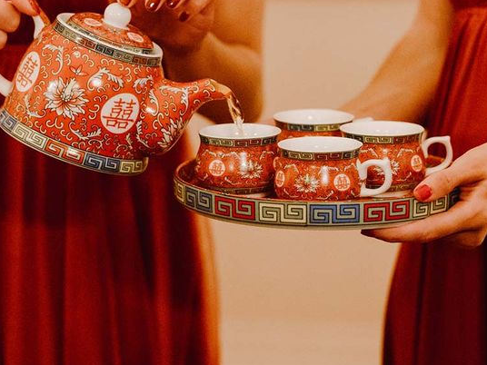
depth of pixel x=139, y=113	1.185 meters
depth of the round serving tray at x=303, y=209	1.138 meters
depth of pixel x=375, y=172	1.201 meters
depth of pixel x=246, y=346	1.471 meters
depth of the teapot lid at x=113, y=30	1.177 meters
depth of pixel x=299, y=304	1.455 meters
